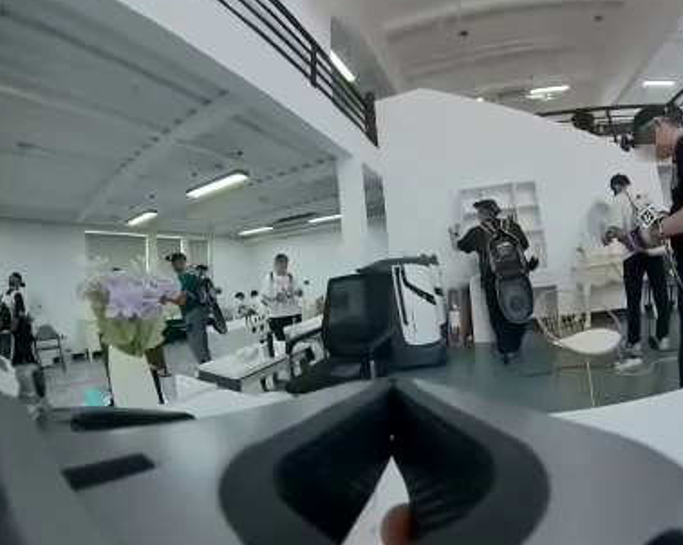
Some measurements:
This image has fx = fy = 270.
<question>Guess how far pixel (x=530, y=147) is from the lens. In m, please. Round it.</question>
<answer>2.9 meters</answer>
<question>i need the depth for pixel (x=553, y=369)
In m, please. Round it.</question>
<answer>1.9 meters</answer>
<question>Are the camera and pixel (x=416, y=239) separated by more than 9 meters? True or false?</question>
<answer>False</answer>
